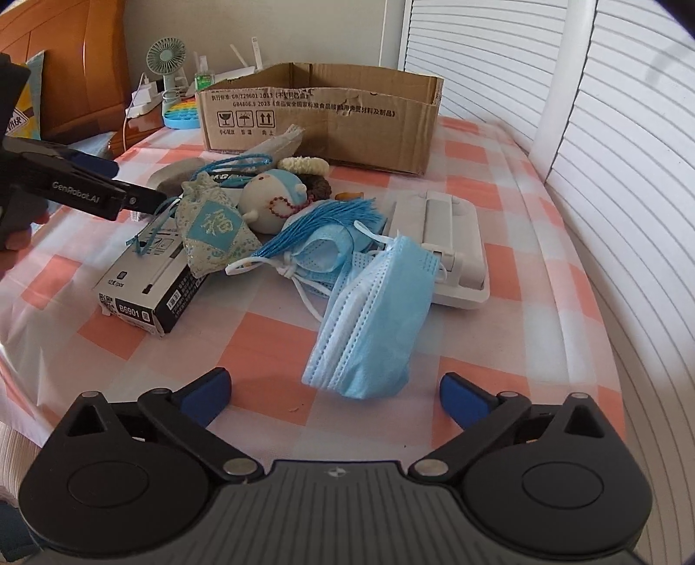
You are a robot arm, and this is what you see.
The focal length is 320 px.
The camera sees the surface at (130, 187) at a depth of 0.185 metres.
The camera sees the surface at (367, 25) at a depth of 0.769 metres.
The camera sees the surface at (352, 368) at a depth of 0.132 metres.
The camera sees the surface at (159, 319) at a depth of 0.161 metres.
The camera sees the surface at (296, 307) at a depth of 0.188 metres.
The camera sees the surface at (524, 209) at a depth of 0.275 metres.
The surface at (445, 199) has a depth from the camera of 0.231 metres.
